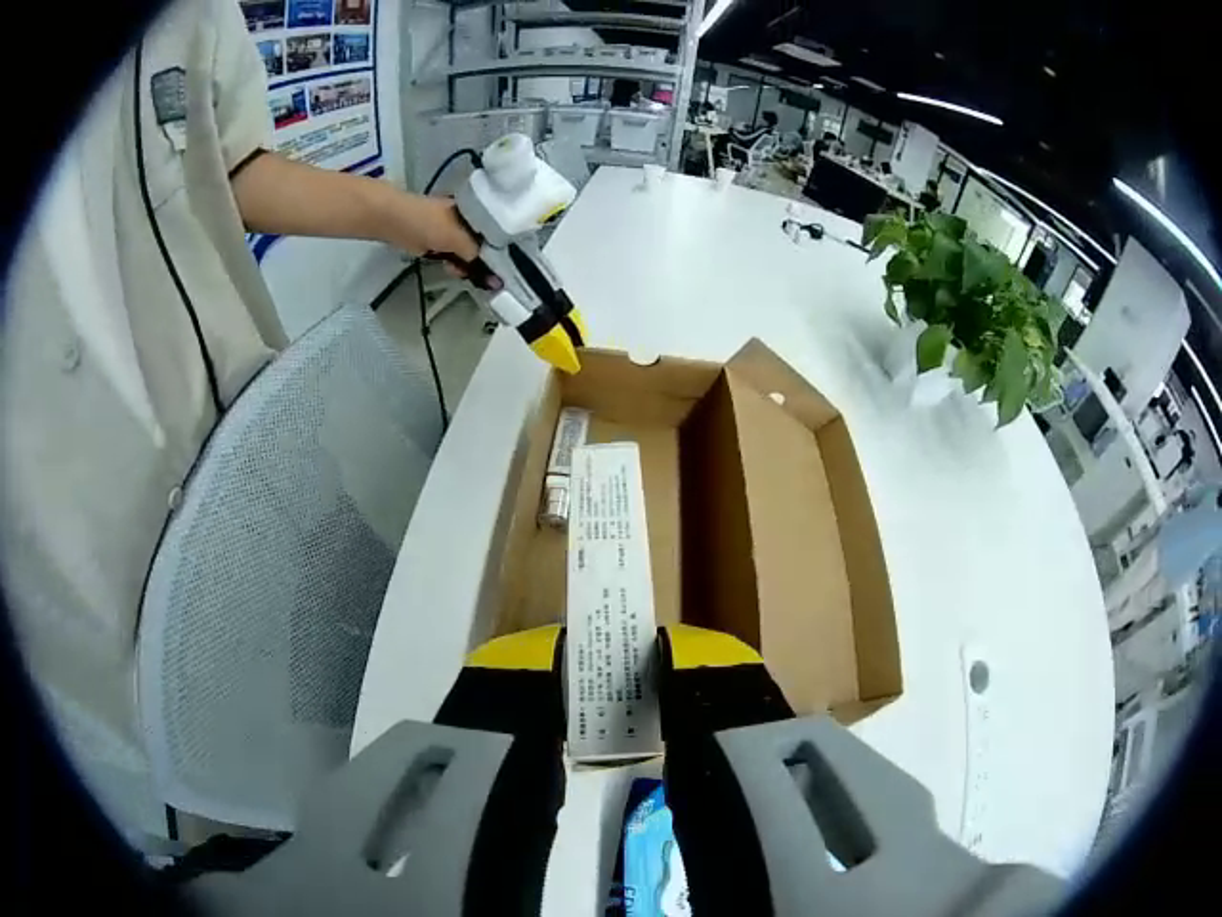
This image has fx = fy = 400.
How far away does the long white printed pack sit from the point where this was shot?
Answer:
12.1 centimeters.
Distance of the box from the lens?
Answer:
28.4 centimeters.
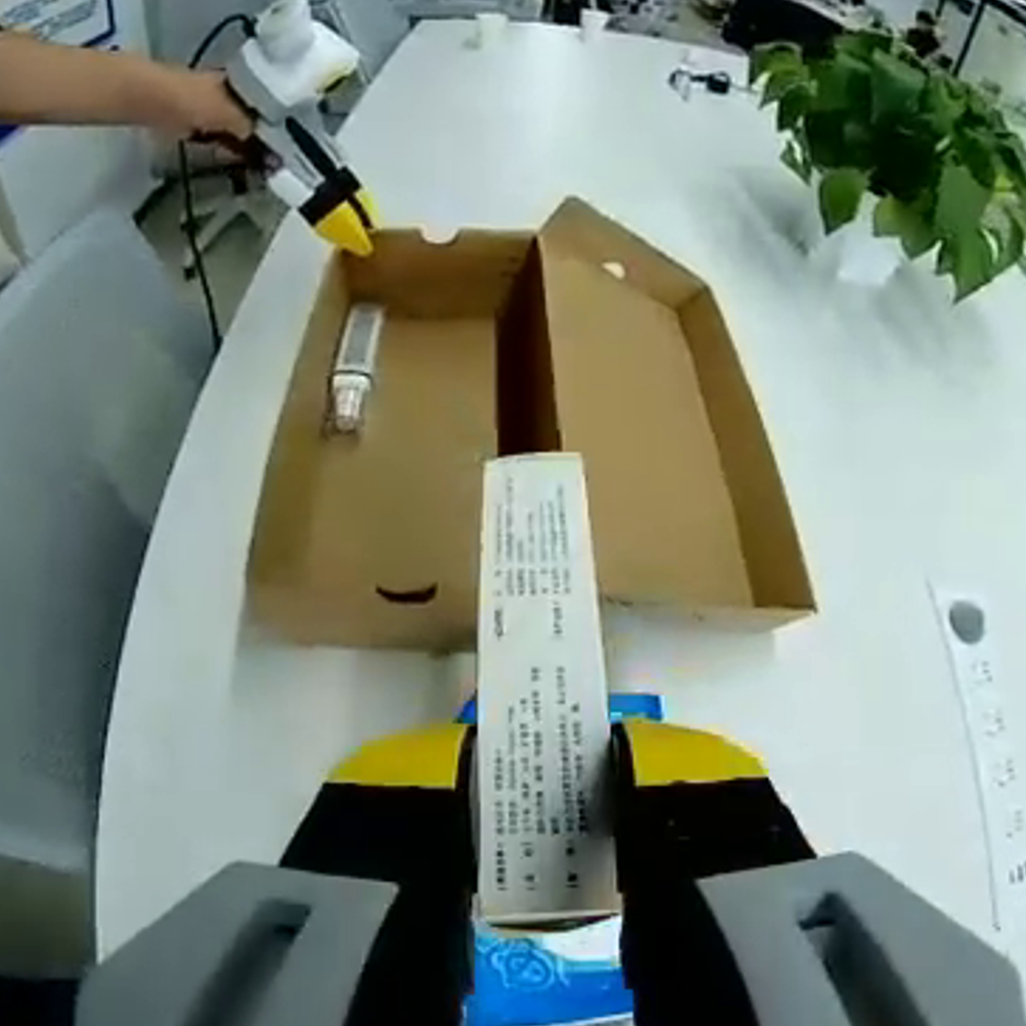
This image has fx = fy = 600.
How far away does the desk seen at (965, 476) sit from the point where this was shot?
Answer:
46.0 centimeters.
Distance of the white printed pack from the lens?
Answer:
12.1 centimeters.
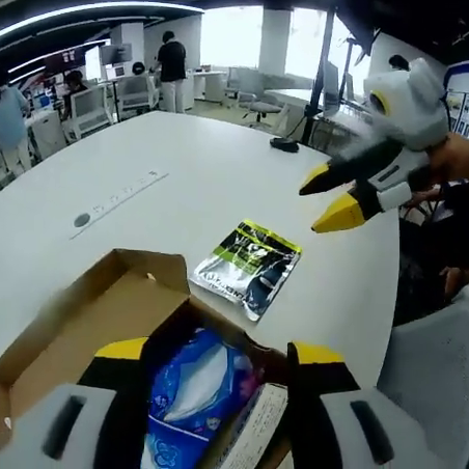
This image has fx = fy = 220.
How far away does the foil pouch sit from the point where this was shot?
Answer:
33.0 centimeters.
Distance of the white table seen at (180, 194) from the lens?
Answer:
45.4 centimeters.
